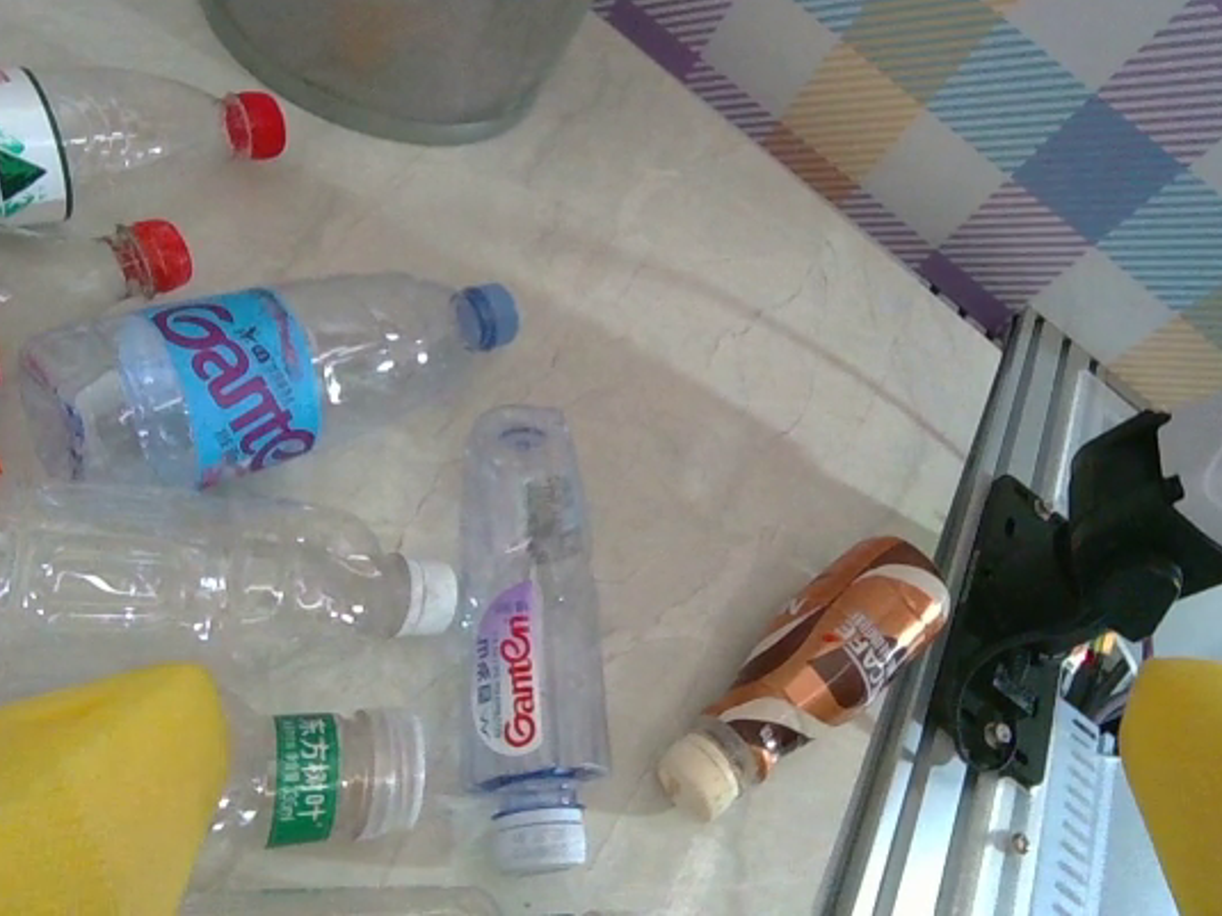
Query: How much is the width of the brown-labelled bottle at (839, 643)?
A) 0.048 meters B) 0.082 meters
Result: A
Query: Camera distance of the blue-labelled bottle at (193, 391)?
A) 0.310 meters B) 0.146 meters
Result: A
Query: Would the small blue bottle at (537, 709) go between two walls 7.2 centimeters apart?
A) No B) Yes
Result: B
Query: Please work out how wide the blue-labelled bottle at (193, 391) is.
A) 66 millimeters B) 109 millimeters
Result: A
